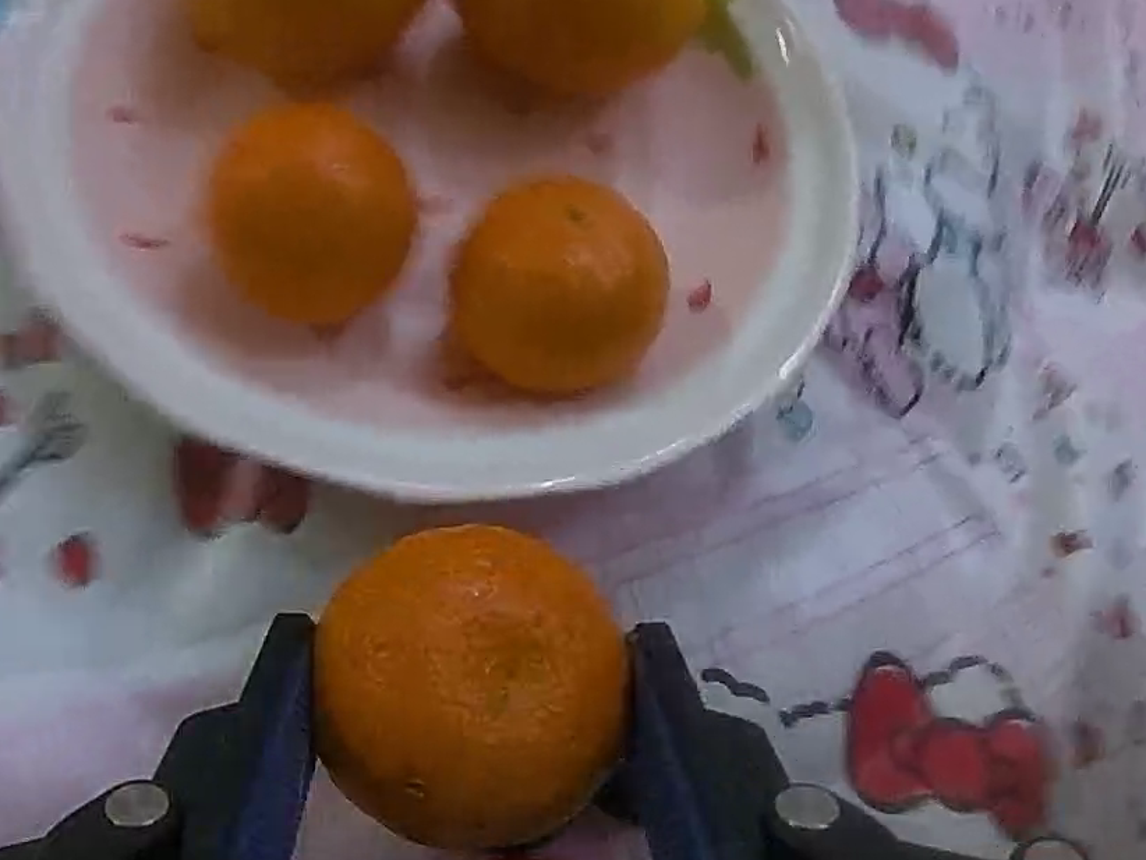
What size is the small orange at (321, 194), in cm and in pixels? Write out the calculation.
Actual size ≈ 3.9 cm
Edge pixels: (250, 302), (367, 125)
Apparent size = sqrt((367 - 250)^2 + (302 - 125)^2) = 212 px
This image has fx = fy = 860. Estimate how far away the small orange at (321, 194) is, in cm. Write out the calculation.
Distance = focal length * actual size / apparent size = 860 * 3.9 / 212 = 15.8 cm
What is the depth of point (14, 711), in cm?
13.6
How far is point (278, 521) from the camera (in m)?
0.16
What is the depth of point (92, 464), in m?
0.16
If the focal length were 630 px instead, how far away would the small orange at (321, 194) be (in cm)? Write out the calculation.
Distance = focal length * actual size / apparent size = 630 * 3.9 / 212 = 11.6 cm
